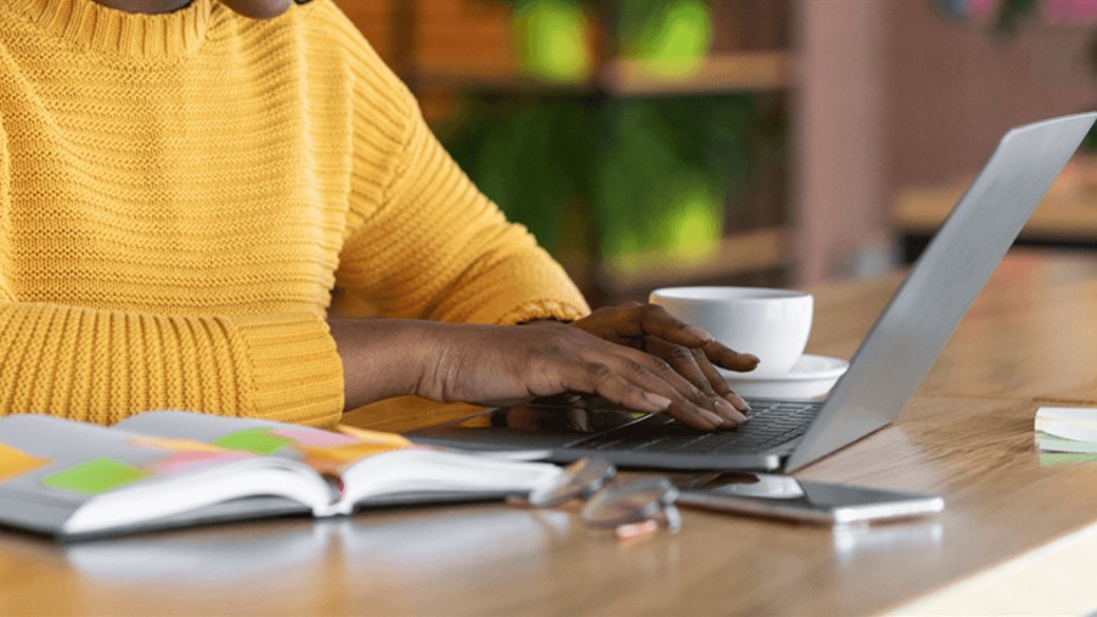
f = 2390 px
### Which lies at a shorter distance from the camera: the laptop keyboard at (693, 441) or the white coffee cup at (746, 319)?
The laptop keyboard.

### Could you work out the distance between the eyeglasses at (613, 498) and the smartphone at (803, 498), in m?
0.1 m.

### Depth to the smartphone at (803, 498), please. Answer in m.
1.1 m.

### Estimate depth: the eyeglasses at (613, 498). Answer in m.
1.1 m.

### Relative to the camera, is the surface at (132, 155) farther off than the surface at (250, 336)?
Yep.

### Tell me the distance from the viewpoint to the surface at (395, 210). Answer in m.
1.9 m.

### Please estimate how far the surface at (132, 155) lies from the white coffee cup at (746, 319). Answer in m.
0.5 m.

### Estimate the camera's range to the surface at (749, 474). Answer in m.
1.2 m.

